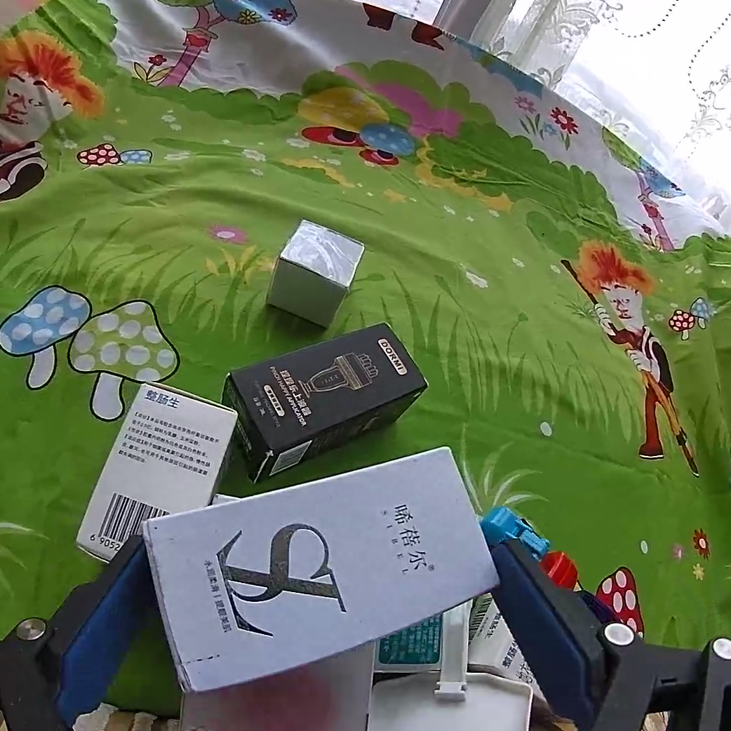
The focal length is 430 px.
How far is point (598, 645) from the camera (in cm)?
6.3
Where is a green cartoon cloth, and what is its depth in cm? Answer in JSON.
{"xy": [471, 326], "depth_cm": 27.8}
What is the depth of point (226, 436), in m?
0.154
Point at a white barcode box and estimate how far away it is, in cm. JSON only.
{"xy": [161, 466], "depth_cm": 14.2}
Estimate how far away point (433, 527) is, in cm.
10.4
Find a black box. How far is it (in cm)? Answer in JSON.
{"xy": [323, 400], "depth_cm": 17.6}
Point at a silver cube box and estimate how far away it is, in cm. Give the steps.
Location: (316, 271)
Edge pixels: (278, 258), (349, 288)
Span in pixels = √((349 − 278)² + (288 − 258)²) = 77 px
True span ≈ 4.0 cm
Depth = focal length × true span / span in pixels = 430 × 4.0 / 77 = 22.3 cm
